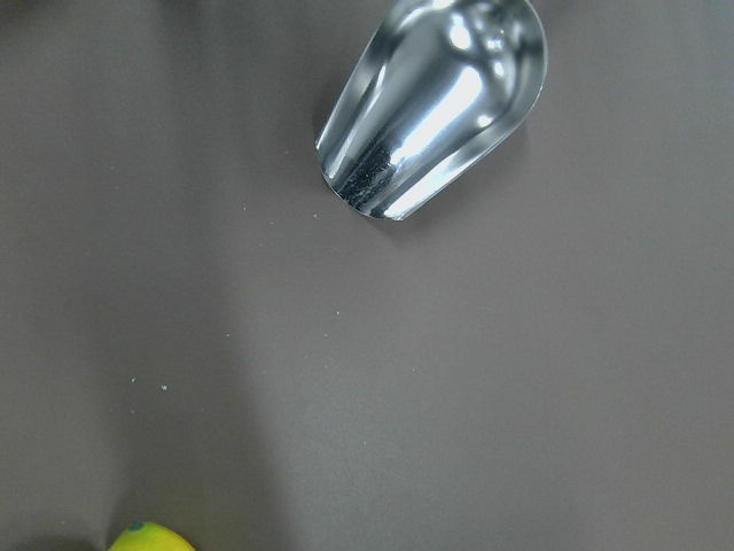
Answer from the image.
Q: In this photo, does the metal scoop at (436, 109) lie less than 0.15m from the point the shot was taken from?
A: no
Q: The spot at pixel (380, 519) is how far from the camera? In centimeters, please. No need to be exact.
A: 35cm
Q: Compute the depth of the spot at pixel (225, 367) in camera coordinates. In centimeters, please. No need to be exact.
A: 34cm
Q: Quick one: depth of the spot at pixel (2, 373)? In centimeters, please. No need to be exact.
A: 33cm
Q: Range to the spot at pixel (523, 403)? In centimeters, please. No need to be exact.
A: 35cm
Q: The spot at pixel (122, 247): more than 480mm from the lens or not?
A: no
